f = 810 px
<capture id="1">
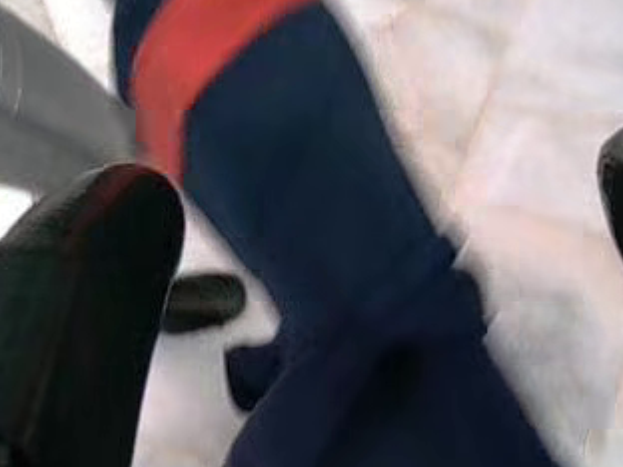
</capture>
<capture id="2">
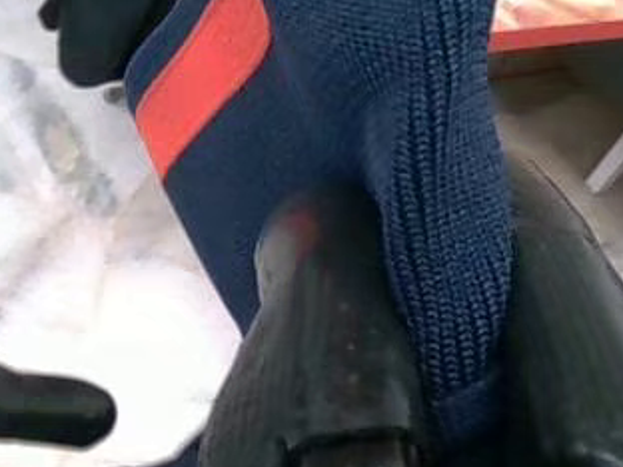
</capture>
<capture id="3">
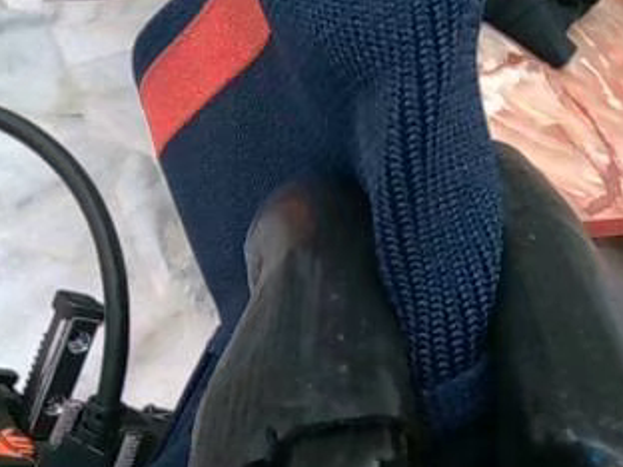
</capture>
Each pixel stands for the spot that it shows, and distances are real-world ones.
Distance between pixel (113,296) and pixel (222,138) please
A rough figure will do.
About 0.09 meters.
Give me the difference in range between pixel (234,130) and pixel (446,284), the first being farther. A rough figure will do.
About 0.07 meters.
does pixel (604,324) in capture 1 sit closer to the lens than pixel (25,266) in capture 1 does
No.
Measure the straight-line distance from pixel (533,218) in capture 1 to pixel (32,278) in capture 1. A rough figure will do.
About 0.96 meters.
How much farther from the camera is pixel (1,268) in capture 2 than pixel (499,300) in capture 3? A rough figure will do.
0.95 meters.
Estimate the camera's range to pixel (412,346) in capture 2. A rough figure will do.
About 0.06 meters.
